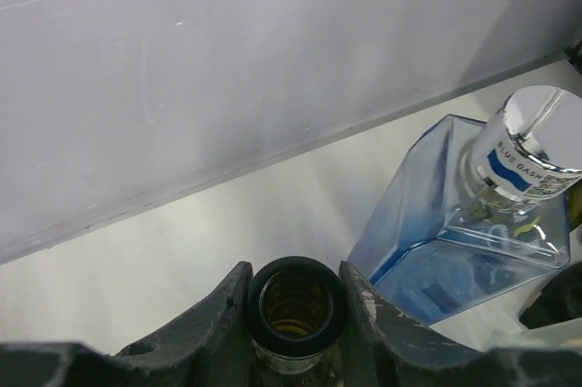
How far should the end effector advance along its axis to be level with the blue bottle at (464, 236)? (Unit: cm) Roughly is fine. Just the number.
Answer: 1
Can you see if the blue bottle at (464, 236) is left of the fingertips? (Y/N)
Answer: N
